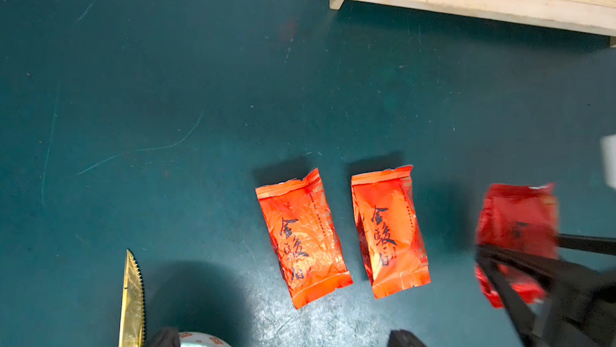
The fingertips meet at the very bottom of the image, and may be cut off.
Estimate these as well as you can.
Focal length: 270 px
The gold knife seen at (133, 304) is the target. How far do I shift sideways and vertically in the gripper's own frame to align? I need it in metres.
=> To line the gripper up with the gold knife seen at (133, 304) in its own frame, it should move 0.123 m to the left and 0.086 m down.
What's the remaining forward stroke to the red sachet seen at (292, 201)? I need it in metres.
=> The red sachet seen at (292, 201) is 0.124 m ahead.
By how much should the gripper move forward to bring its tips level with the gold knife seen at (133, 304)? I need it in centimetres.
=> 9.5 cm in the pointing direction.
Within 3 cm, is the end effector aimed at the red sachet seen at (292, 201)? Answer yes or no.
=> yes
